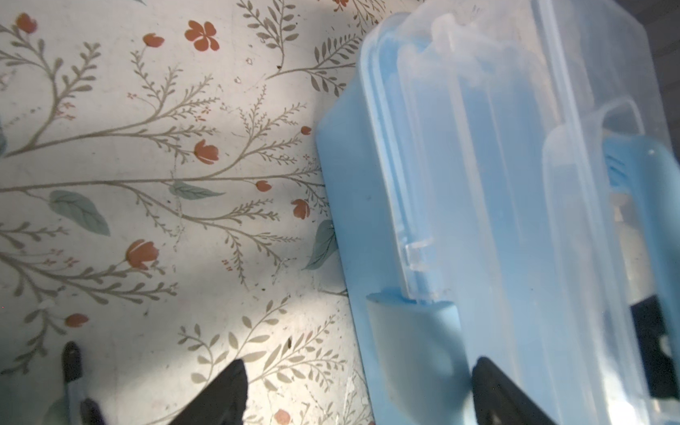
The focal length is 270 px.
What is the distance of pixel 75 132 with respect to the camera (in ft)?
0.410

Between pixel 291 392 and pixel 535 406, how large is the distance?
119mm

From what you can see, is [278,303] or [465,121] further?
[278,303]

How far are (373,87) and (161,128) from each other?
0.350 feet

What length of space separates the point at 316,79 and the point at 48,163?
0.138 m

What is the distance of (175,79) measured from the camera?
5.74 inches

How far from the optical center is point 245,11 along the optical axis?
0.553ft

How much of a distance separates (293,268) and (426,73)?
0.114 m

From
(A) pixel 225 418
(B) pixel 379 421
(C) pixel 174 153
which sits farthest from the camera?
(B) pixel 379 421

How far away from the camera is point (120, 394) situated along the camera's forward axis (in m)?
0.117

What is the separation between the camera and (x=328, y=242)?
0.563 ft

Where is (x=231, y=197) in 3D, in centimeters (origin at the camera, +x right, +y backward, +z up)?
(-5.7, -14.9, 0.7)

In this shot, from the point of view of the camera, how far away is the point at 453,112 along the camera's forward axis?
93 mm

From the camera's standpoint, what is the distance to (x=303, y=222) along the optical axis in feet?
0.543

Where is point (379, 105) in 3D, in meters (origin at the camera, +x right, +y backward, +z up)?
(0.014, -0.097, 0.035)

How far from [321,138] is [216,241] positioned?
0.079m

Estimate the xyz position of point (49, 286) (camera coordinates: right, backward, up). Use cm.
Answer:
(-11.2, -11.4, -2.7)

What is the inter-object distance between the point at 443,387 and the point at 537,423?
32 mm

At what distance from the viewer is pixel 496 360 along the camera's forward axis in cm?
9.9

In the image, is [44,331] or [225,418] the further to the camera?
[44,331]

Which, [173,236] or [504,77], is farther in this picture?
[173,236]

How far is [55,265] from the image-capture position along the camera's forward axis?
115mm

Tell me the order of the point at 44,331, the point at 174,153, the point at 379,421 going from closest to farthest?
the point at 44,331 → the point at 174,153 → the point at 379,421
